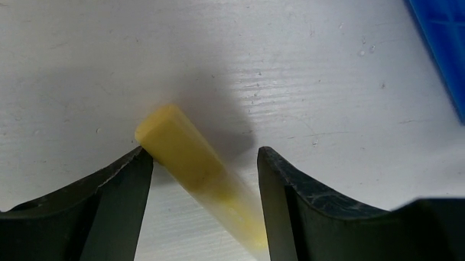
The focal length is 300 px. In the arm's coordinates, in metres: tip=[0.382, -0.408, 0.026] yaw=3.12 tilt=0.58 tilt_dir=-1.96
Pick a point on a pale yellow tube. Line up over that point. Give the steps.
Pale yellow tube: at (167, 134)
Where the gripper would land: (203, 151)
Offset right in the picture ~ -0.017 m
Offset up in the picture ~ 0.015 m
Picture right, in the arm's axes = (cos(yaw), sin(yaw)) = (cos(3.12), sin(3.12)) = (-1.000, 0.022)
Picture up, in the arm's axes = (-sin(yaw), cos(yaw)) = (-0.022, -1.000)
Move = offset right * picture right + offset up * picture up = -0.017 * (-1.000, 0.022) + 0.015 * (-0.022, -1.000) = (0.017, -0.015) m
New position = tip + move = (0.382, -0.408) + (0.017, -0.015) = (0.399, -0.423) m
Length of the move = sqrt(0.017**2 + (-0.015)**2) = 0.023 m
Lined up already (within 0.02 m)? 0.023 >= 0.02, so no
